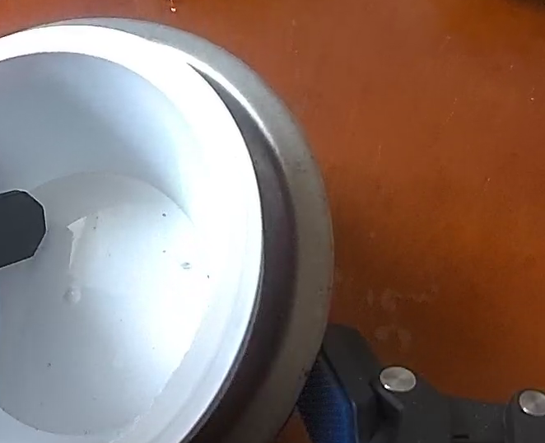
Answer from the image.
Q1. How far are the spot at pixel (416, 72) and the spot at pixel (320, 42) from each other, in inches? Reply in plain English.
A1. Between the spot at pixel (416, 72) and the spot at pixel (320, 42), the distance is 2.2 in.

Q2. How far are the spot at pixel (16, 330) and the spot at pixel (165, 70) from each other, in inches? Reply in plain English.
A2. Between the spot at pixel (16, 330) and the spot at pixel (165, 70), the distance is 3.2 in.

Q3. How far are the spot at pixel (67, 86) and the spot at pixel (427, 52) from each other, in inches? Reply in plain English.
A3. Between the spot at pixel (67, 86) and the spot at pixel (427, 52), the distance is 8.5 in.

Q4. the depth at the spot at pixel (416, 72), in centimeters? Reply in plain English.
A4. The z-distance from the camera to the spot at pixel (416, 72) is 25.8 cm.

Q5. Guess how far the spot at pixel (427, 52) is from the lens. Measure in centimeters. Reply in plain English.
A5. The spot at pixel (427, 52) sits 26.6 cm from the camera.

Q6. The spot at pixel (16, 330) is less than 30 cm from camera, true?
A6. yep

